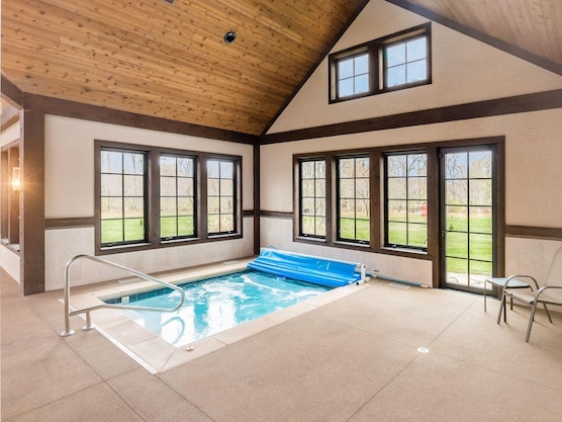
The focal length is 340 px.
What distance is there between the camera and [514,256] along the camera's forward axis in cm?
466

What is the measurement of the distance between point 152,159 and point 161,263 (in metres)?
1.98

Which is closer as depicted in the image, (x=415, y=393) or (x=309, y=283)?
(x=415, y=393)

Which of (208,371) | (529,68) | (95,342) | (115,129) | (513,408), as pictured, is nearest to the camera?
(513,408)

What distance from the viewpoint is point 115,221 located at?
6.07 meters

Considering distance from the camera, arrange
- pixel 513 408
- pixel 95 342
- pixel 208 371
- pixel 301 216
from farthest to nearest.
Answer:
pixel 301 216, pixel 95 342, pixel 208 371, pixel 513 408

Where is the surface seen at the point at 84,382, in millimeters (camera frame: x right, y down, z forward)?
(-1579, 1373, 2771)

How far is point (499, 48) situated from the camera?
15.4 feet

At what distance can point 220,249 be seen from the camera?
7.55 meters

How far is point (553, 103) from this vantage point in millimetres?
4300

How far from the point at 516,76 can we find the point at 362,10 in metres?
3.00

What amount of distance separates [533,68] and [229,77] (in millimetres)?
4683

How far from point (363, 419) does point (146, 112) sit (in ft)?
19.1

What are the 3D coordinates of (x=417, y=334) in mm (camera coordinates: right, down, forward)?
(1487, 1337, 3661)

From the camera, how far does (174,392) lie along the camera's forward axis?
2618 millimetres

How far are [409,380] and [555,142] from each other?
12.1 ft

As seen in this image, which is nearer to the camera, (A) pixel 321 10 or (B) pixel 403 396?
(B) pixel 403 396

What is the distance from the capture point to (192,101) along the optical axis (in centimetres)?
638

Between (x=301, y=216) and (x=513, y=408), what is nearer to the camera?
(x=513, y=408)

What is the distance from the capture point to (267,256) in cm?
702

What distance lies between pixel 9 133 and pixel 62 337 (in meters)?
5.03

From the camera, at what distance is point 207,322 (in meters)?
4.50

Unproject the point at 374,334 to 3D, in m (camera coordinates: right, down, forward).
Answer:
(1.02, 1.34, 3.68)
